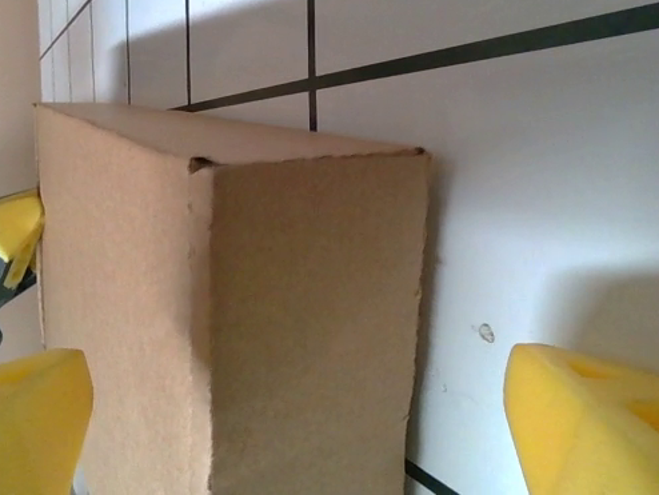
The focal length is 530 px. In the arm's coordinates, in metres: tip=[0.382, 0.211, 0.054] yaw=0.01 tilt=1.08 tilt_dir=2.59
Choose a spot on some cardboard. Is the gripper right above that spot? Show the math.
Cardboard: pixel (231, 264)
Spot straight below the gripper: (462, 335)
Gap right in the image: about -0.003 m
Gap up in the image: about 0.020 m
Image right, in the arm's axes = (cos(yaw), sin(yaw)) = (cos(0.01), sin(0.01)) = (1.000, 0.010)
Image up, in the arm's axes = (-sin(yaw), cos(yaw)) = (-0.010, 1.000)
Move = gap right * image right + gap up * image up = -0.003 * (1.000, 0.010) + 0.020 * (-0.010, 1.000) = (-0.003, 0.020) m
New position = tip + move = (0.382, 0.211) + (-0.003, 0.020) = (0.379, 0.231) m
Distance to move = sqrt((-0.003)^2 + 0.020^2) = 0.02022 m
Lined up (within 0.02 m)? 0.02022 >= 0.02, so no
